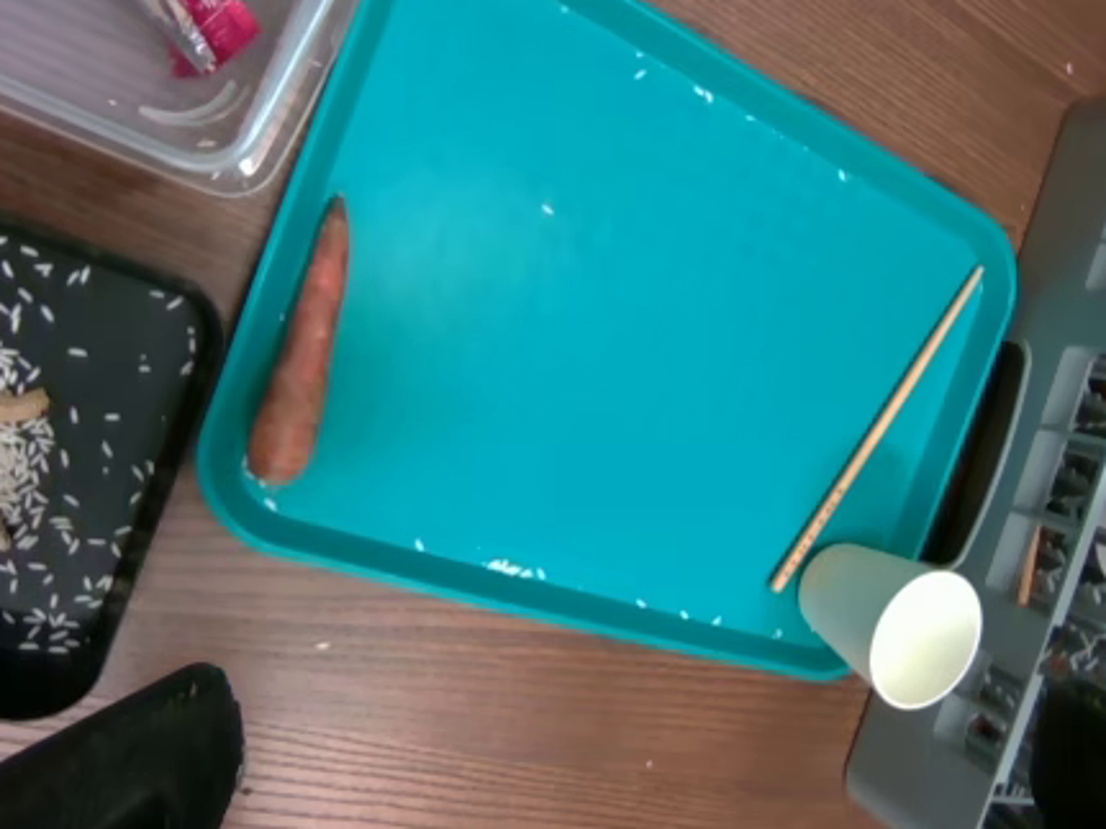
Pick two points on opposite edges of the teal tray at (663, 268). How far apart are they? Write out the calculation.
Actual span ≈ 30.2 cm
Opposite edges: (514, 611), (722, 56)
Span in pixels = √((722 - 514)² + (611 - 56)²) = 593 px
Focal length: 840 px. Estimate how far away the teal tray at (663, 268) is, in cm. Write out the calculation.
Distance = focal length · actual span / span in pixels = 840 · 30.2 / 593 = 42.8 cm
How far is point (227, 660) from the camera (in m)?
0.389
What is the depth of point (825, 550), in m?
0.509
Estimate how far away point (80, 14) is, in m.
0.322
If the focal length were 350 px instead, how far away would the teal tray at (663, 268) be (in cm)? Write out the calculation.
Distance = focal length · actual span / span in pixels = 350 · 30.2 / 593 = 17.8 cm
